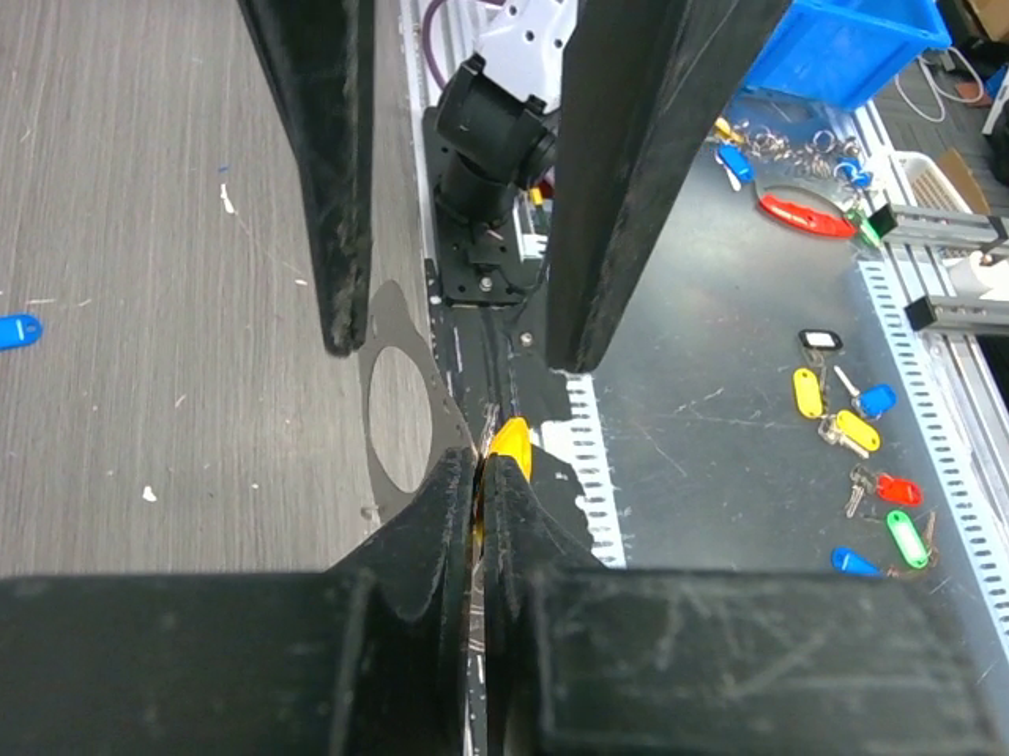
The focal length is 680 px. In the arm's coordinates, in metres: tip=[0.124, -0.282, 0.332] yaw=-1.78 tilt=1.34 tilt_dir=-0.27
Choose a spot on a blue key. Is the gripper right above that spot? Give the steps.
Blue key: pixel (10, 331)
Where the gripper would land: (473, 463)
Error right in the picture: about -0.233 m
Error up in the picture: about 0.171 m
Picture right, in the arm's axes = (cos(yaw), sin(yaw)) = (cos(-1.78), sin(-1.78)) = (-0.208, -0.978)
Picture up, in the arm's axes = (-sin(yaw), cos(yaw)) = (0.978, -0.208)
Move = error right * picture right + error up * picture up = -0.233 * (-0.208, -0.978) + 0.171 * (0.978, -0.208) = (0.216, 0.192) m
Goal = tip + move = (0.124, -0.282) + (0.216, 0.192) = (0.340, -0.090) m
Distance to move = sqrt(0.216^2 + 0.192^2) = 0.289 m
Lined up (within 0.02 m)? 0.289 >= 0.02, so no
